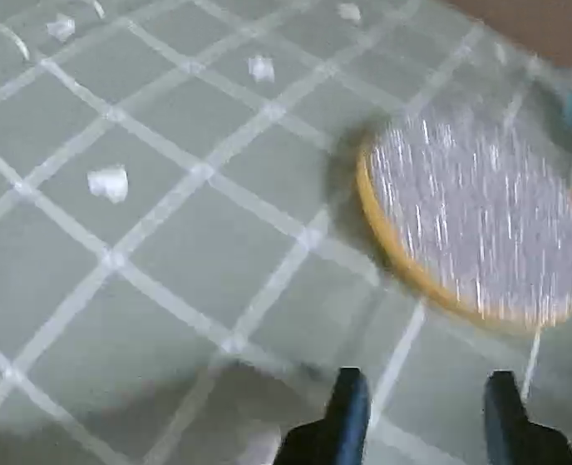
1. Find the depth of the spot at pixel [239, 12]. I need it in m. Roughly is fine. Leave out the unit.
0.26
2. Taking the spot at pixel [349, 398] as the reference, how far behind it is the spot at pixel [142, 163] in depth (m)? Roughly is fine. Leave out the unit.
0.08
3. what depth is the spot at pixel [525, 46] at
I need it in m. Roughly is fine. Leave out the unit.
0.33
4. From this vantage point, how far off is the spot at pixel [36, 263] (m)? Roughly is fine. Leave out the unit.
0.15
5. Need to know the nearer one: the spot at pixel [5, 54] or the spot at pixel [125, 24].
spot at pixel [5, 54]
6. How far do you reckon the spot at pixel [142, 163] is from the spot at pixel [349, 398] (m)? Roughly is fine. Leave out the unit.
0.12
